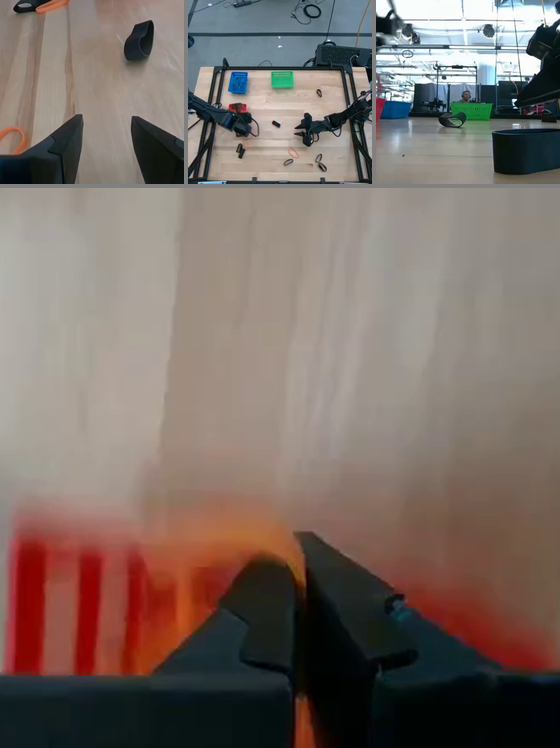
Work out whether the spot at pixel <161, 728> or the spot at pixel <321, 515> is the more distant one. the spot at pixel <321, 515>
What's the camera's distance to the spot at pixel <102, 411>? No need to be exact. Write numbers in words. twenty-two centimetres
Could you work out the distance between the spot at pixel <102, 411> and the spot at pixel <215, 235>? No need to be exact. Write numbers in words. eight centimetres
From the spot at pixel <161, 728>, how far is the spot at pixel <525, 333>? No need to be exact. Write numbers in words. sixteen centimetres
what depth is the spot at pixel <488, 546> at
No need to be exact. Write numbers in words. seventeen centimetres
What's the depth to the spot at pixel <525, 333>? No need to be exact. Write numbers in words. seventeen centimetres
